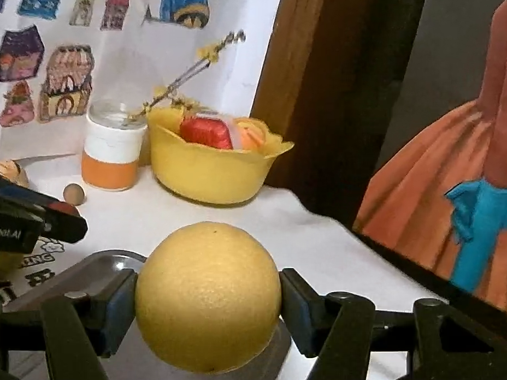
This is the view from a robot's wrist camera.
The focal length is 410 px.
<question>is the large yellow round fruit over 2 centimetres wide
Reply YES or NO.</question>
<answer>YES</answer>
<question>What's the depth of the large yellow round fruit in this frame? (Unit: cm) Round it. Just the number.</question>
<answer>11</answer>
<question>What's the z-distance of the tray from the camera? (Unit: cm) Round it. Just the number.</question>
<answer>35</answer>
